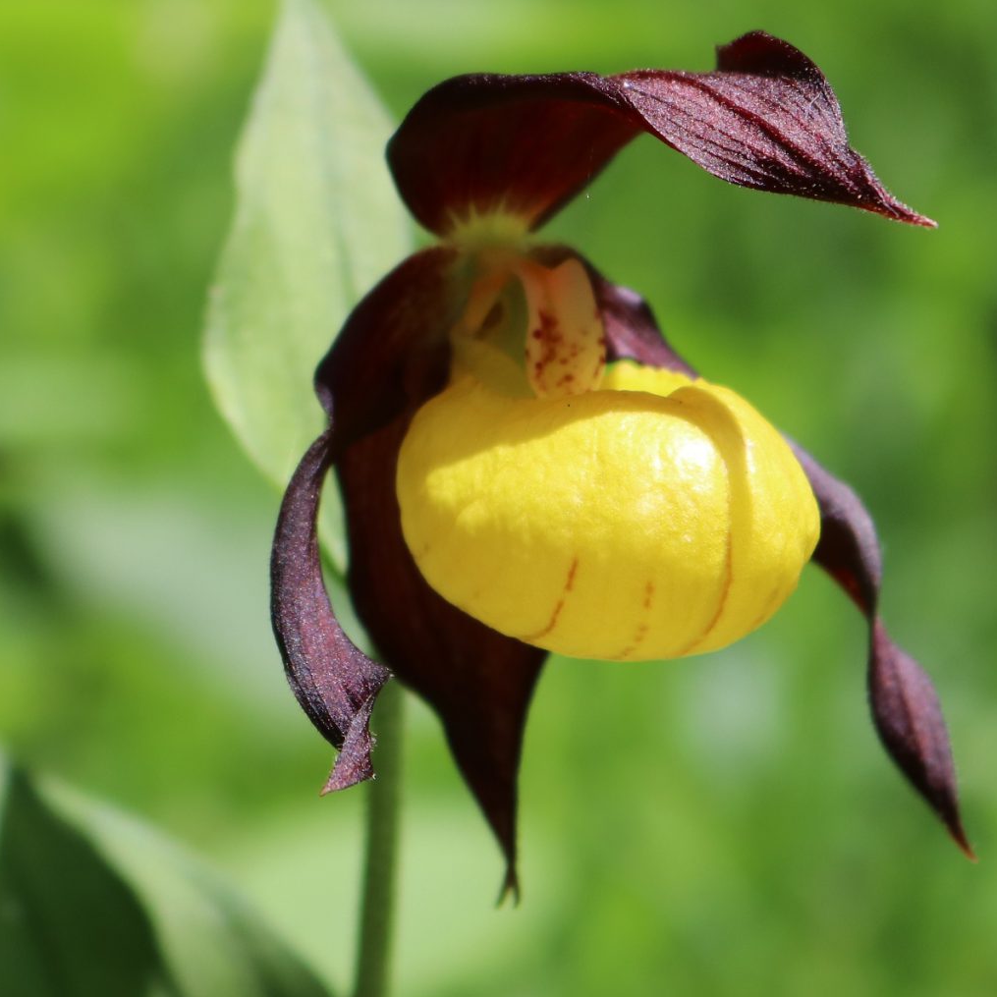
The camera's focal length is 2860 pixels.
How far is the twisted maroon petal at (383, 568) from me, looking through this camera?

approximately 8.7 in

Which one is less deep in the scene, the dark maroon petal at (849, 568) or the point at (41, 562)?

the dark maroon petal at (849, 568)

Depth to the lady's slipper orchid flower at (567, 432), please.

approximately 8.0 in

